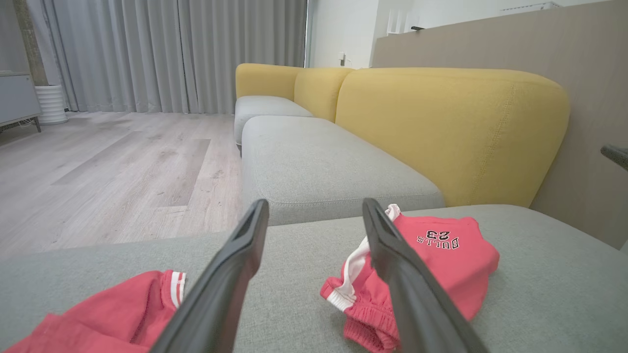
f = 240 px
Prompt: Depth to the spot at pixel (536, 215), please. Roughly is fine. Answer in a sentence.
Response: The z-distance from the camera to the spot at pixel (536, 215) is 0.54m.

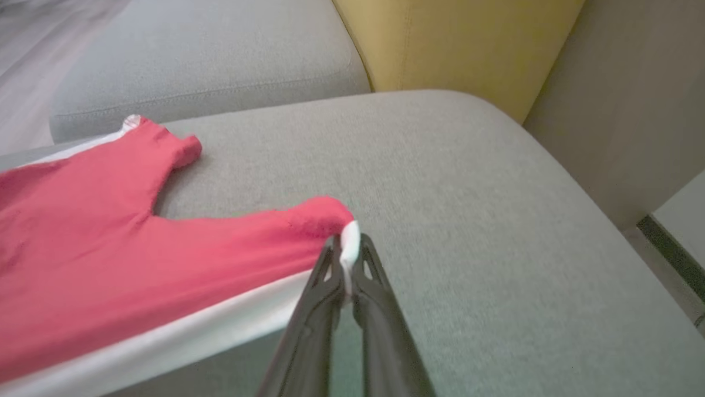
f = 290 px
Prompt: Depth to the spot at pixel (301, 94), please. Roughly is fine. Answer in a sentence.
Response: The z-distance from the camera to the spot at pixel (301, 94) is 0.49m.

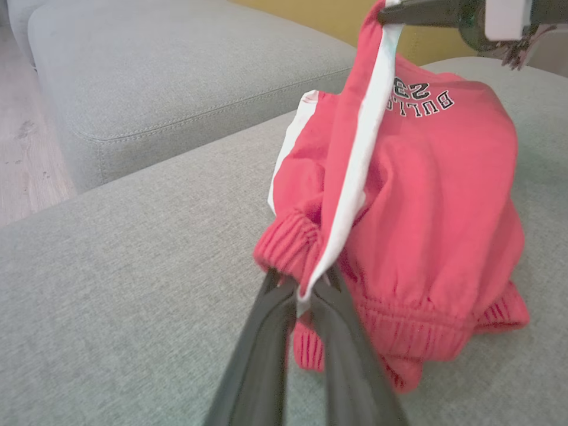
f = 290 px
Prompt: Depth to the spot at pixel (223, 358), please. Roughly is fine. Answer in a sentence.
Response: The z-distance from the camera to the spot at pixel (223, 358) is 0.13m.

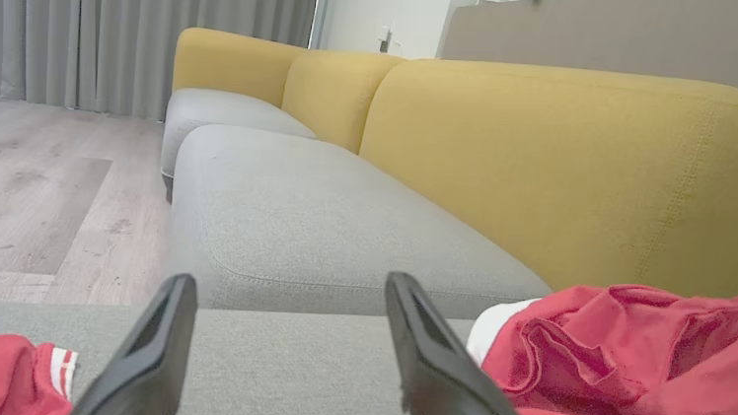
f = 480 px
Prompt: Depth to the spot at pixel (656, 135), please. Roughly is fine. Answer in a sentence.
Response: The z-distance from the camera to the spot at pixel (656, 135) is 0.76m.

